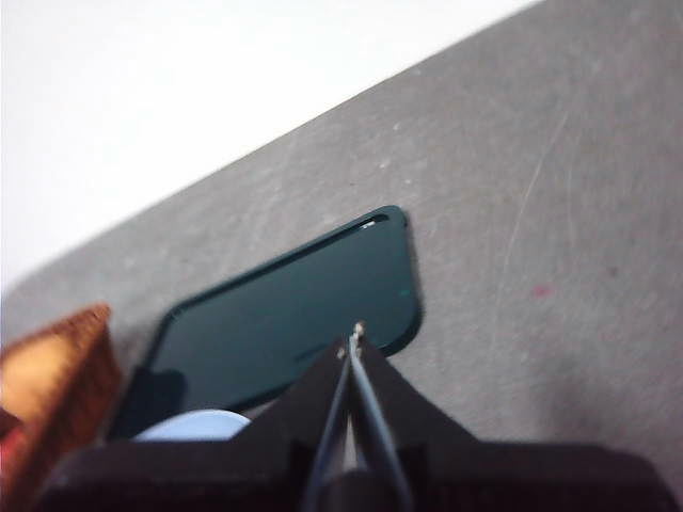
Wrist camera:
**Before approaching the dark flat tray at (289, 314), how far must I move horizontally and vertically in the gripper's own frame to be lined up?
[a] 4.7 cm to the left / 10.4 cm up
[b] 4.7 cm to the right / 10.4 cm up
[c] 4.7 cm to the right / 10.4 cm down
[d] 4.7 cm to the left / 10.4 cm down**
d

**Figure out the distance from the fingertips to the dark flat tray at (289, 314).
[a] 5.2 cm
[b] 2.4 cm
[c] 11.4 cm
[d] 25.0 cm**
d

